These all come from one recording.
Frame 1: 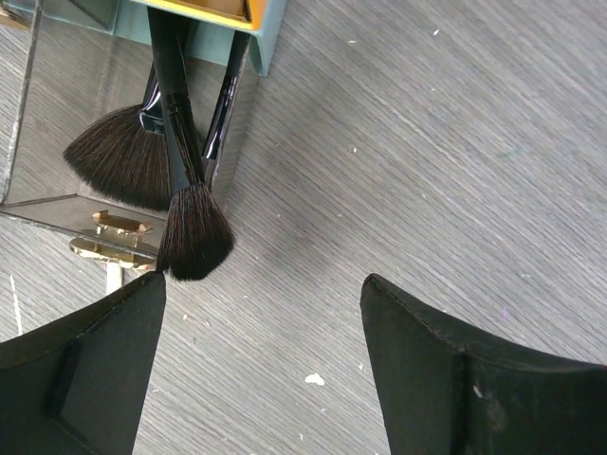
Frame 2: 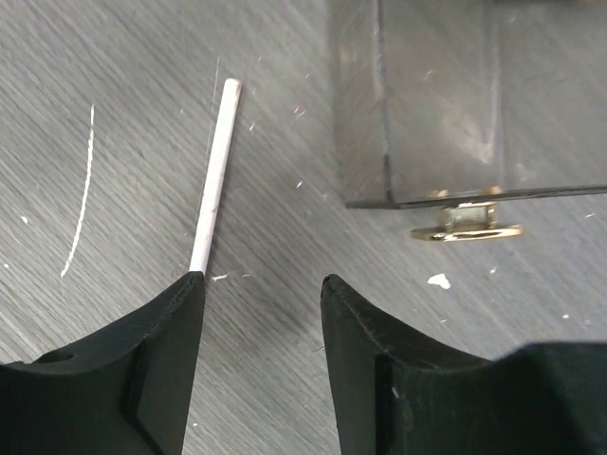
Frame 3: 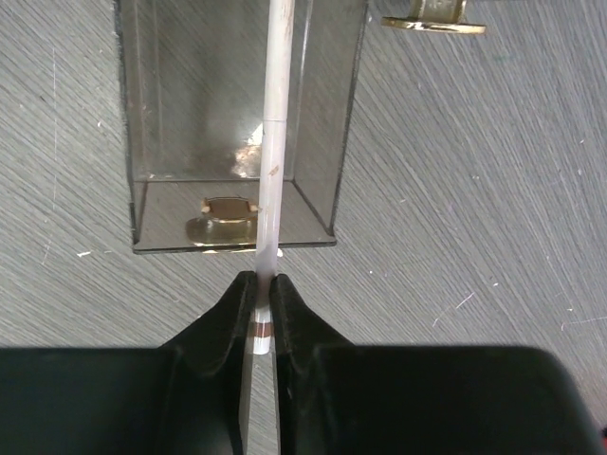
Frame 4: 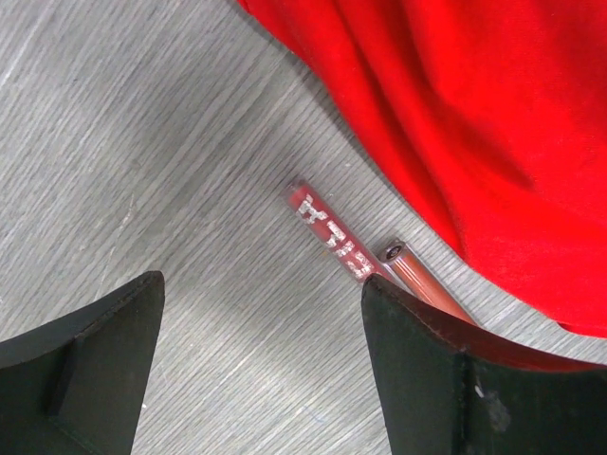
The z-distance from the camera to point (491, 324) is 19.2 cm.
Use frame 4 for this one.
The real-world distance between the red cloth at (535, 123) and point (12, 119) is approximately 18.8 cm.
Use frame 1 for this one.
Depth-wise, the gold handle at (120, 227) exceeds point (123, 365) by 6.9 cm.
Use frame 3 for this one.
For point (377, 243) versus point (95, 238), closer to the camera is point (95, 238).
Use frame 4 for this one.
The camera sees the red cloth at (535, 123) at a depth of 11.5 cm.
